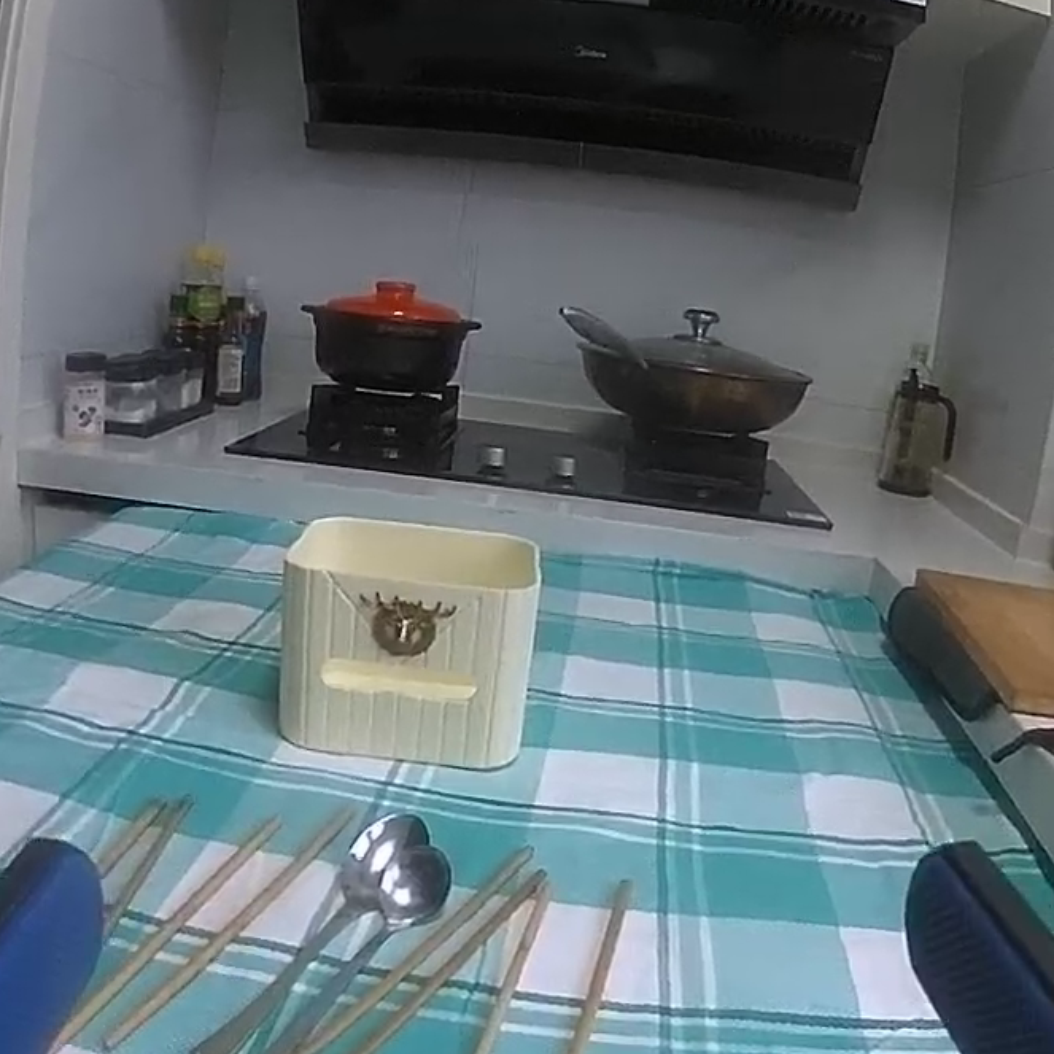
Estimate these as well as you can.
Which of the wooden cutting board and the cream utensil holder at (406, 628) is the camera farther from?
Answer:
the wooden cutting board
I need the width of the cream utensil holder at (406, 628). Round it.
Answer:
about 15 cm
